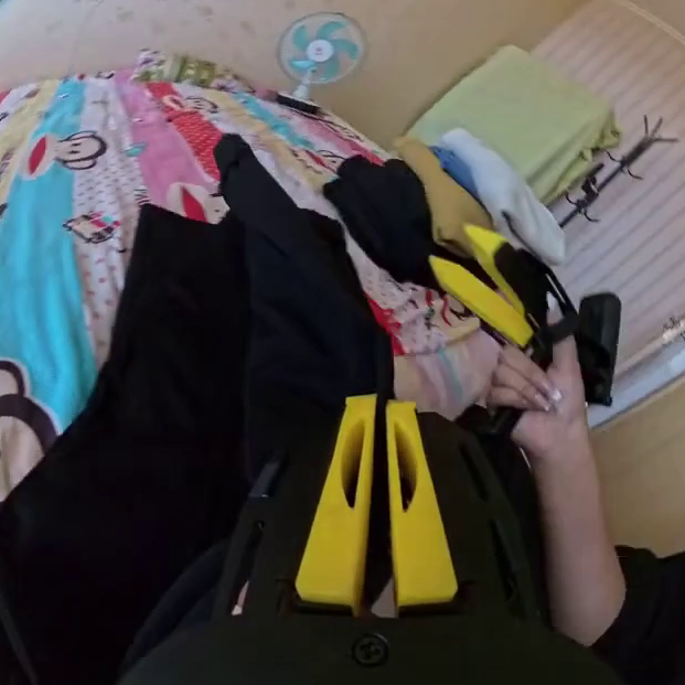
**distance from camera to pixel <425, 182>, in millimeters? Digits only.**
562

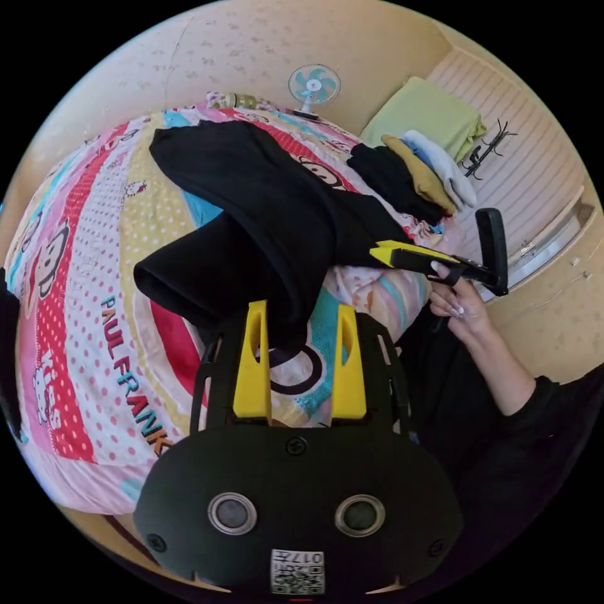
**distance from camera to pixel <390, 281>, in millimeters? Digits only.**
297

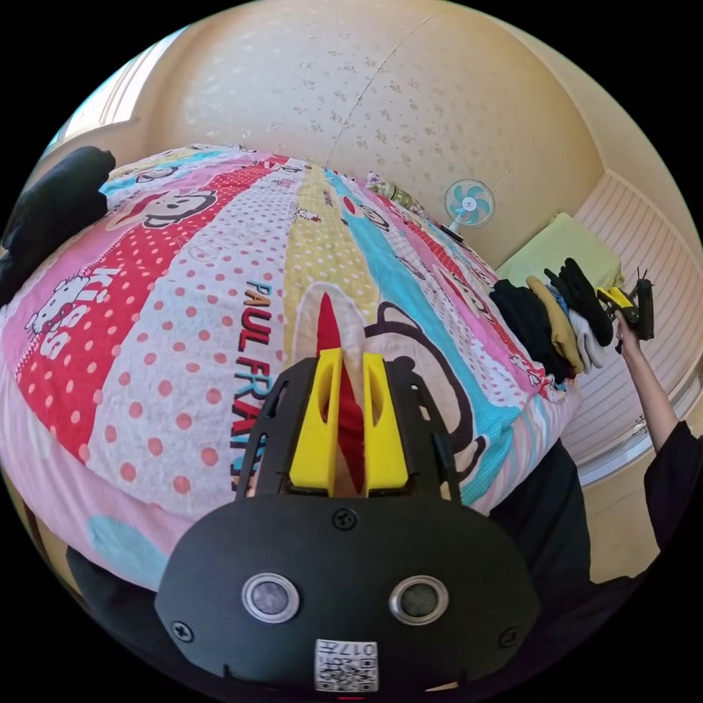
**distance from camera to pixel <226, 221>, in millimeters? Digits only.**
224

